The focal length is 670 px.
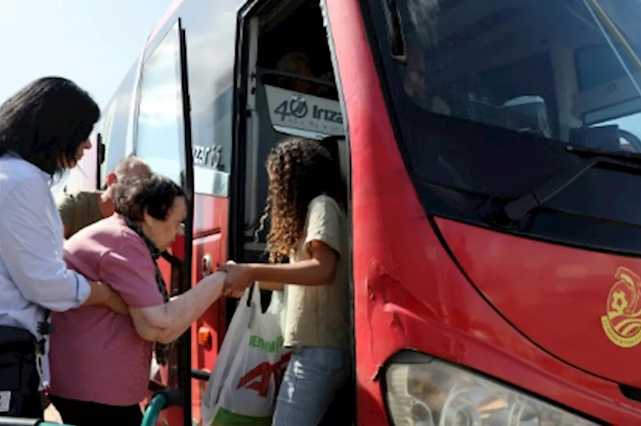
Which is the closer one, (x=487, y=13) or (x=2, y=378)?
(x=2, y=378)

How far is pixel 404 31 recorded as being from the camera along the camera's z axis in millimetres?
2029

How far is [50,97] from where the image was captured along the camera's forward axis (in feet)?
6.80

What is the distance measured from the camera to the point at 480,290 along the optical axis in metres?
1.68

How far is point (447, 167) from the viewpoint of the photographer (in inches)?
70.8

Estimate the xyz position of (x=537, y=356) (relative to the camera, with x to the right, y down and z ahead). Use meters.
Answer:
(0.54, 0.36, 1.67)

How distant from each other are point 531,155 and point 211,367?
163 cm

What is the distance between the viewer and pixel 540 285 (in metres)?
1.70

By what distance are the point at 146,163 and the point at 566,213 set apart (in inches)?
80.2

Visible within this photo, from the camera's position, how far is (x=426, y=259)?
1697 mm

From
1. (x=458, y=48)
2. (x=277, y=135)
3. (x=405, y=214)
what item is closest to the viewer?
(x=405, y=214)

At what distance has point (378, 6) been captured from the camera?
79.3 inches

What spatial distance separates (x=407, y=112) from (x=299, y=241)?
74 cm

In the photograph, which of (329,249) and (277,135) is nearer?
(329,249)

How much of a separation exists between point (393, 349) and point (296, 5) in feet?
6.19

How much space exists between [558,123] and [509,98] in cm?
16

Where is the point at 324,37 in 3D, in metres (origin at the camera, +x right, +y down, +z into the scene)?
(0.03, -1.03, 3.90)

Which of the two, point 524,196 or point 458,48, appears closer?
point 524,196

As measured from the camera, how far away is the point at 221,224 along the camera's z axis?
110 inches

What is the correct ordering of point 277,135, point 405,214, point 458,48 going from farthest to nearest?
1. point 277,135
2. point 458,48
3. point 405,214

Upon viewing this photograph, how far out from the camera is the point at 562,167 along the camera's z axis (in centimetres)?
185

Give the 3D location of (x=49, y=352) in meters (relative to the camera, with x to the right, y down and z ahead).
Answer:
(-0.90, 0.47, 2.20)

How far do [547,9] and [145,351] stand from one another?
5.90 feet
